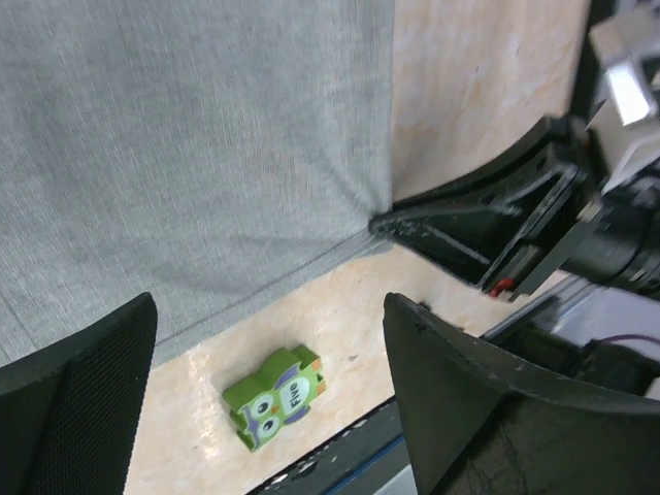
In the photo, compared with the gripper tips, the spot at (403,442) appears lower.
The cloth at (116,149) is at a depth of 20 cm.
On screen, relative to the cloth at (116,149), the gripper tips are lower.
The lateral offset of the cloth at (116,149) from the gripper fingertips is 7 cm left.
